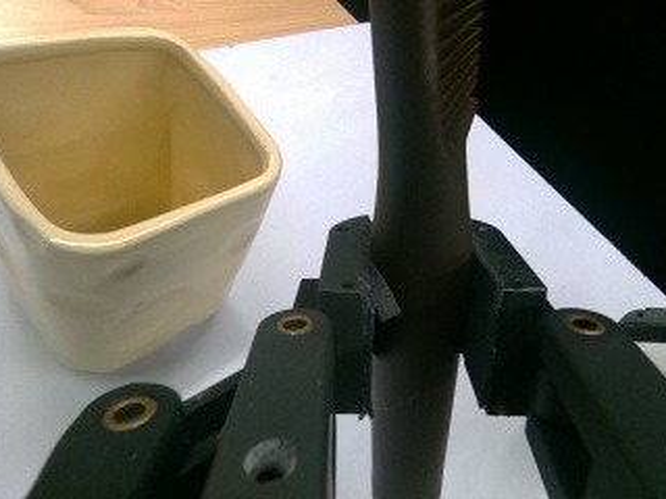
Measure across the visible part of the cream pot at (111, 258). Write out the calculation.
Real span: about 12.1 cm
Edge pixels: (56, 39), (194, 324)
Span in the image = sqrt((194 - 56)^2 + (324 - 39)^2) = 317 px
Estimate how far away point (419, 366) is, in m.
0.094
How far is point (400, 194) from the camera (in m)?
0.083
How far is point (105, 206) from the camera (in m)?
0.216
